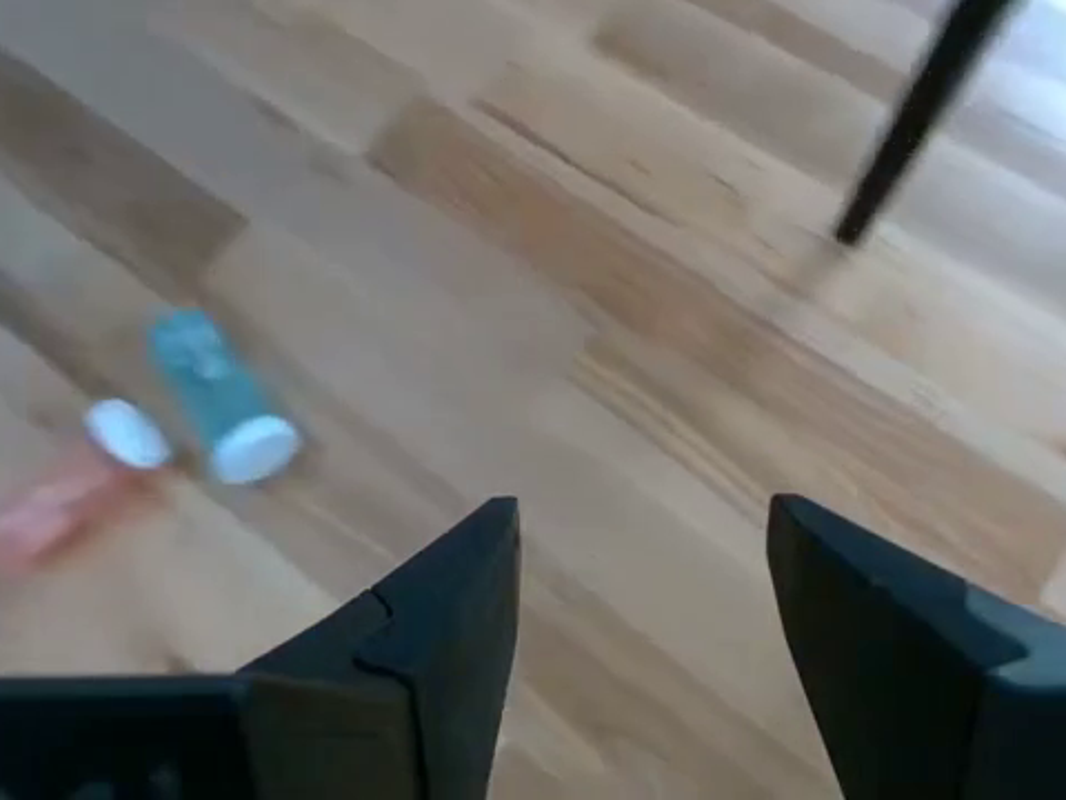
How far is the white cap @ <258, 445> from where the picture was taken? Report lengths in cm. Depth: 23.3 centimeters.
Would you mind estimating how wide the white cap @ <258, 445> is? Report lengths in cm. I'd say 2.9 centimeters.
